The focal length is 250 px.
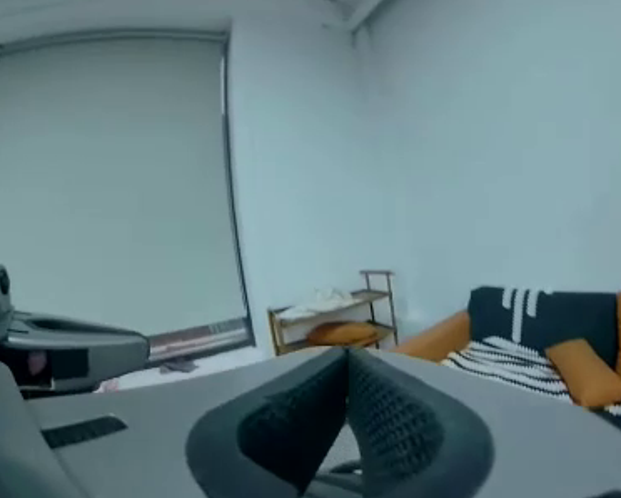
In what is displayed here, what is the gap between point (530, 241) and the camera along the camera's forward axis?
1.046 m

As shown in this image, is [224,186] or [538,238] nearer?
[538,238]

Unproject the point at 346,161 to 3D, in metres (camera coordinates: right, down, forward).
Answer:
(0.274, -0.687, 1.894)

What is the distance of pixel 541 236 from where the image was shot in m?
0.984

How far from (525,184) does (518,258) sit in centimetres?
40.5

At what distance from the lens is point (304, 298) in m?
1.740

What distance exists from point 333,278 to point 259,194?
778 mm

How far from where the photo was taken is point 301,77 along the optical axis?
173.9 centimetres

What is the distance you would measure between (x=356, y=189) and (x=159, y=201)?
1.434 metres

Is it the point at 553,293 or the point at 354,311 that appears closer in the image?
the point at 553,293

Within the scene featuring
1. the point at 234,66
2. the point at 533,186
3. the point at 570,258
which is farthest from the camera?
the point at 234,66

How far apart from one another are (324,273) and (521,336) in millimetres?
1282

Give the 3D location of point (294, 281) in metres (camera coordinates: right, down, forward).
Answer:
(-0.108, 0.220, 1.717)

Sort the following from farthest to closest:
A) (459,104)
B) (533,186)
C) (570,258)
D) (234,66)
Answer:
(234,66) → (459,104) → (533,186) → (570,258)

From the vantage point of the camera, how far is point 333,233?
1.840 meters

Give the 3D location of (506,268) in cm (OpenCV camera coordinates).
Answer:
(109.2, 13.4, 118.3)

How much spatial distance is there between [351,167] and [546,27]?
159.6 centimetres

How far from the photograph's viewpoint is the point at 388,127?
73.12 inches

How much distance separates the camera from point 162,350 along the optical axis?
65.15 inches

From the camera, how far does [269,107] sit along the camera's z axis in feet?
5.395

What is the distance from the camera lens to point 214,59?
5.478 feet

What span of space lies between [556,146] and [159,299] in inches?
97.76

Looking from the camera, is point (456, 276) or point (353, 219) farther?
point (353, 219)
